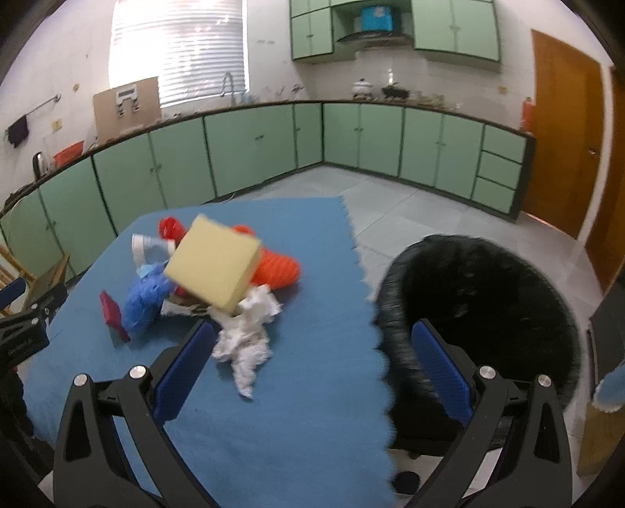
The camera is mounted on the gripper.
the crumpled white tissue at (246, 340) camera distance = 22.0 centimeters
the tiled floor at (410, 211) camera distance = 159.8 centimeters
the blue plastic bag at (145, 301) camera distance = 22.2 centimeters
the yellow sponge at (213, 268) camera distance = 23.0 centimeters
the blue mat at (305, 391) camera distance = 19.9 centimeters
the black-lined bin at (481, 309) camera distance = 36.8 centimeters
